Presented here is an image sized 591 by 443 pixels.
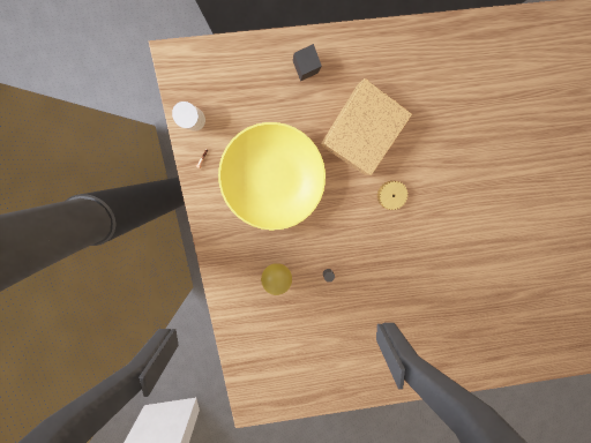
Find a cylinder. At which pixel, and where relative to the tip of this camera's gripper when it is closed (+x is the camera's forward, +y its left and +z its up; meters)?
(188, 117), offset (0.243, 0.150, 0.215)

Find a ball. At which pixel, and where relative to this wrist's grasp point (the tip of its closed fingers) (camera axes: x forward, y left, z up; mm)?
(276,279), offset (299, 23, -40)

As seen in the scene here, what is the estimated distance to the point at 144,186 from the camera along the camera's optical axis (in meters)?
0.57

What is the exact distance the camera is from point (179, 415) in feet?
4.51

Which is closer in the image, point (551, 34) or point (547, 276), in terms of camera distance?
point (551, 34)

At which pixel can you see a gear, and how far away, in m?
[391,195], 0.452 m

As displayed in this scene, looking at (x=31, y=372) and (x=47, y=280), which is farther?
(x=47, y=280)

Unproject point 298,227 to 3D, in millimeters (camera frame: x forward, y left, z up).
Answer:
(469, -5, -12)

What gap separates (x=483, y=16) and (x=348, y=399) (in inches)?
30.53

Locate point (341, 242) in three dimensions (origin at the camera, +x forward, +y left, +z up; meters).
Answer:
(0.482, -0.087, -0.041)

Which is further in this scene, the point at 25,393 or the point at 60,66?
the point at 60,66

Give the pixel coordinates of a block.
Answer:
(306, 62)

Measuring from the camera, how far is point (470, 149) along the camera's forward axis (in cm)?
45.5

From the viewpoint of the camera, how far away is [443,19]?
40.3 cm

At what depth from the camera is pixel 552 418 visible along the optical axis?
5.594 ft

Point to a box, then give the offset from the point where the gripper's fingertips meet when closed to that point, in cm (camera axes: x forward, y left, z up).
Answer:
(366, 128), offset (26.3, -12.1, 20.5)

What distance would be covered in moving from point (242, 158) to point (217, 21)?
2.467 ft

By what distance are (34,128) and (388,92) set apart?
74.1 centimetres

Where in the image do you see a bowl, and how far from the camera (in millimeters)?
[271,175], 440 millimeters

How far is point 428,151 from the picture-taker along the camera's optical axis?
1.481 ft

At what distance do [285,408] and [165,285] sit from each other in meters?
0.71

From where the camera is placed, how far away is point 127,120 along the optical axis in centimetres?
91.1

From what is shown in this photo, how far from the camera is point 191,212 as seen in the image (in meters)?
0.45
